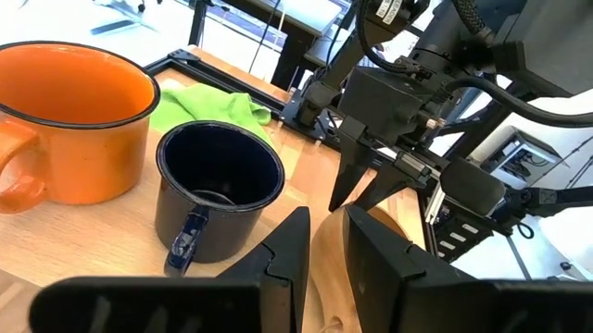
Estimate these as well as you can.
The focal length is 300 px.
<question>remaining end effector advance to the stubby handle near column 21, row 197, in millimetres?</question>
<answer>100</answer>
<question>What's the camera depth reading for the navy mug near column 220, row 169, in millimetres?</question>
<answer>305</answer>
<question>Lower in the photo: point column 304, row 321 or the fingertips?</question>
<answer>point column 304, row 321</answer>
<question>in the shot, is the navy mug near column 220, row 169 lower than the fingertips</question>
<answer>no</answer>
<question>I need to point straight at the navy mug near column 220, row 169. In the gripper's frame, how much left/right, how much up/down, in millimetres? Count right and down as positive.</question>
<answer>[-90, 49]</answer>
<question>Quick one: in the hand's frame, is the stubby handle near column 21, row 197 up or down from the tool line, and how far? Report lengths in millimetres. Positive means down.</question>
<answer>38</answer>
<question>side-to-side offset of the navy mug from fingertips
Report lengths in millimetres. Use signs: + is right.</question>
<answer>-90</answer>
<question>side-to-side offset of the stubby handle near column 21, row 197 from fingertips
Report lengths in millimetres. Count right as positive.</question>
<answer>-214</answer>
